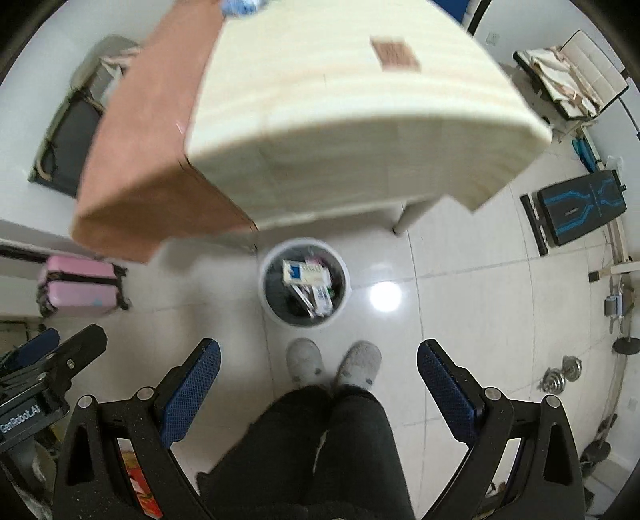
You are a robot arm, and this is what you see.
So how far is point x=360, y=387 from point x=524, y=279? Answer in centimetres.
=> 84.0
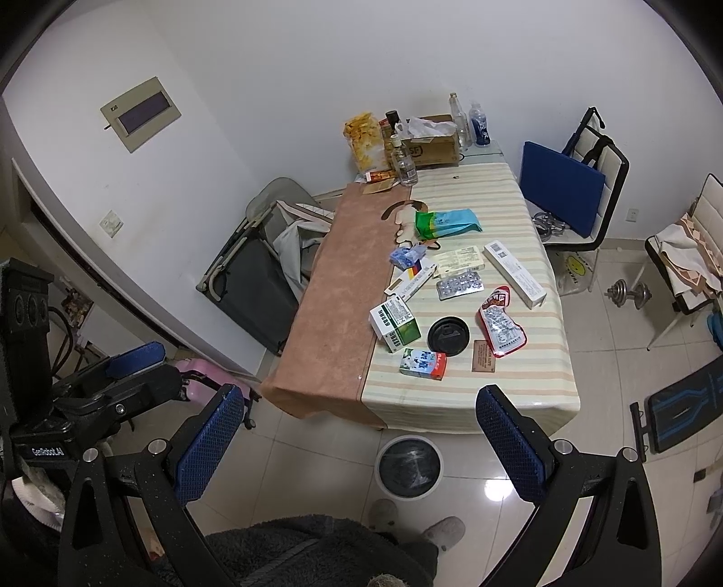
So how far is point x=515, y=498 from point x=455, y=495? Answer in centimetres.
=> 25.8
